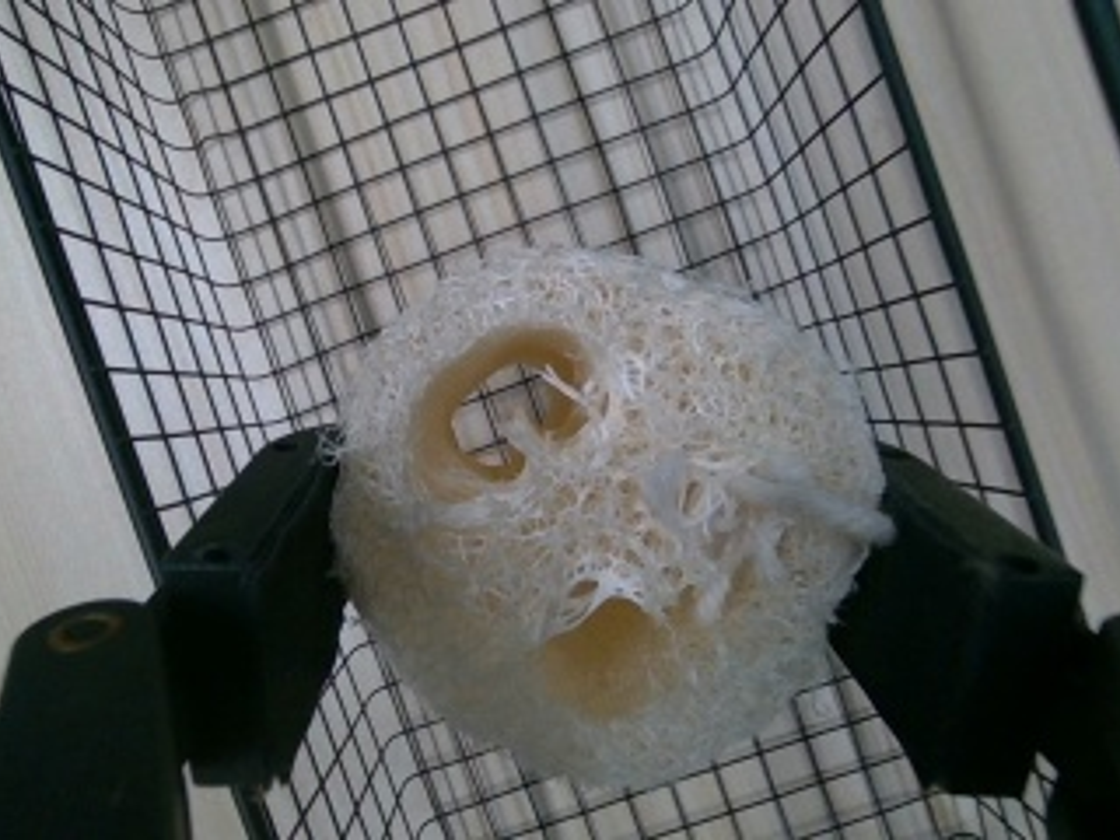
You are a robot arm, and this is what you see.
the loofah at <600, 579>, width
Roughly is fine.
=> About 5 cm
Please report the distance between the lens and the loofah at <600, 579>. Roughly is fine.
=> About 7 cm
